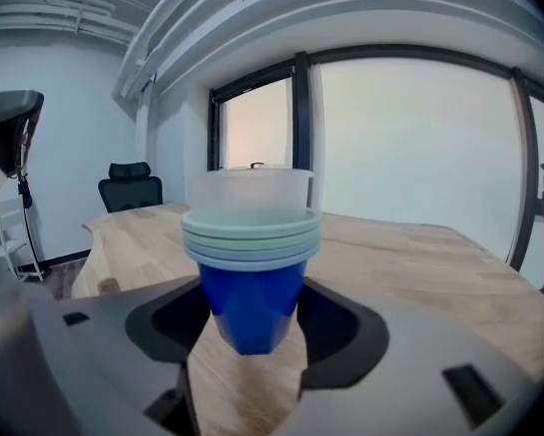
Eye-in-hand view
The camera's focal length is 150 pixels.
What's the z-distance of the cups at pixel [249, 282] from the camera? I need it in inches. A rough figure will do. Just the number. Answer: 2
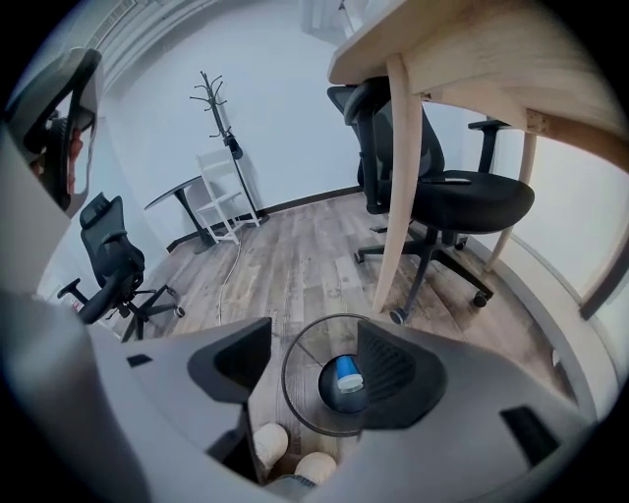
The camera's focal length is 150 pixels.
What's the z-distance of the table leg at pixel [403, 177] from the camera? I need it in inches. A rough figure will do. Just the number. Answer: 9
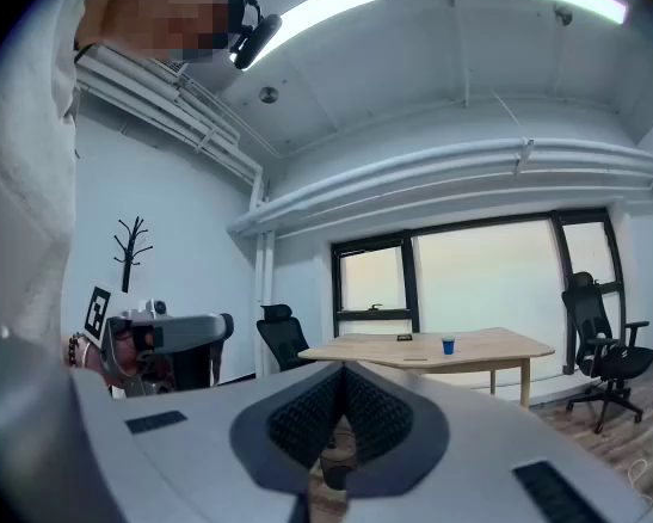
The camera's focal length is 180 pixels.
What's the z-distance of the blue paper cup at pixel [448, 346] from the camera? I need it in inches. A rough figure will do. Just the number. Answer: 29
